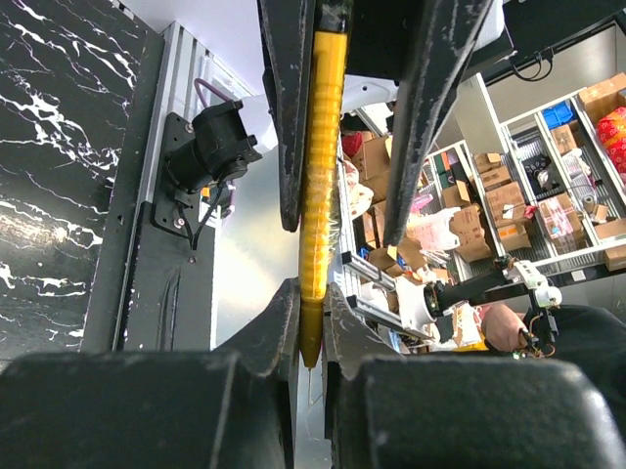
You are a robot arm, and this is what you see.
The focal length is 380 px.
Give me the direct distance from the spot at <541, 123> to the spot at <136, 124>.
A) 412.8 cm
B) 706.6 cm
A
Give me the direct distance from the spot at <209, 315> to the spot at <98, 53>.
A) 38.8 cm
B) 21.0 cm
A
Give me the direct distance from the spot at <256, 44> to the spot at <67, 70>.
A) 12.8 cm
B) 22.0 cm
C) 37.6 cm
C
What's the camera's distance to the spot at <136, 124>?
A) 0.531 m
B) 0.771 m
A
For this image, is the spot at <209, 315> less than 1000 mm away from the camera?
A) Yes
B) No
A
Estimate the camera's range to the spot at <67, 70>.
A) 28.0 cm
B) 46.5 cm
B
